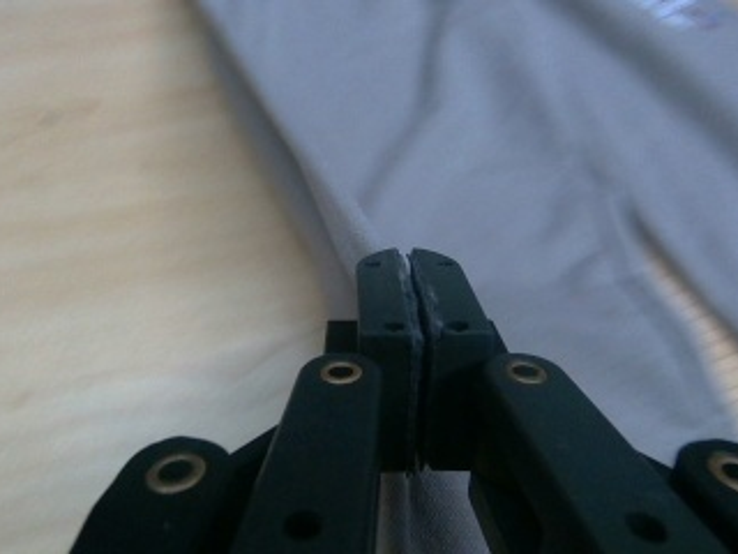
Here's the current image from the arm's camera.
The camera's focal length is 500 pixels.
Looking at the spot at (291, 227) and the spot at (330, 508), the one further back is the spot at (291, 227).
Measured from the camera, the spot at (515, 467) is 6.3 centimeters away.
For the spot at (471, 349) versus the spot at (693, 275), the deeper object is the spot at (693, 275).
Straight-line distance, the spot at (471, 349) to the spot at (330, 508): 3.7 centimeters.
